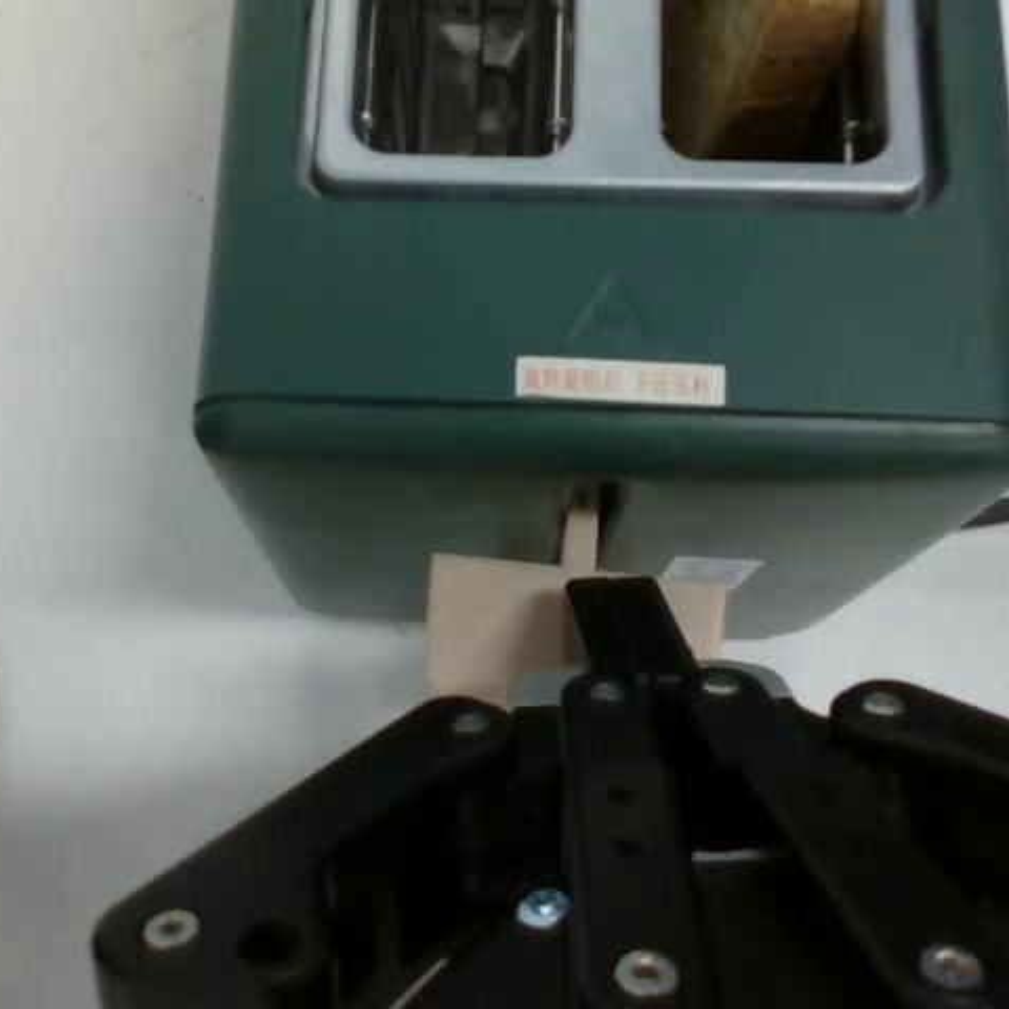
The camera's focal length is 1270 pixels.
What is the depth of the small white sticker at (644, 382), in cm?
18.3
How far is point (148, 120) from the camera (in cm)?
38.2
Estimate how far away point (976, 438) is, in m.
0.18
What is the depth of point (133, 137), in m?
0.38
